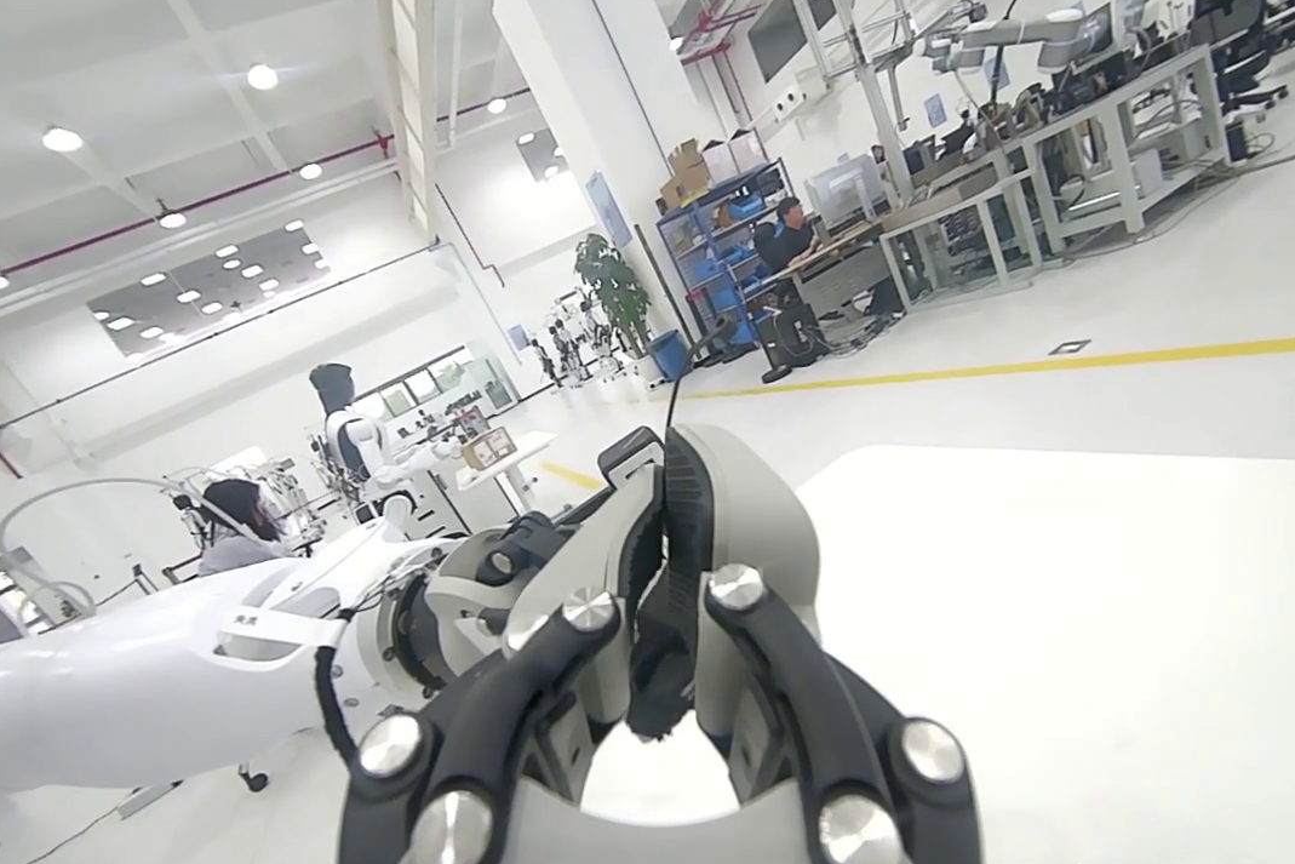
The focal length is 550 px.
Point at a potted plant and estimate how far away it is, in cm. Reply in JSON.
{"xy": [603, 273], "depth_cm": 527.1}
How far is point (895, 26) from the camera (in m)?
3.896
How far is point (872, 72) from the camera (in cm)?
380.8
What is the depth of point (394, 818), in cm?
6.3
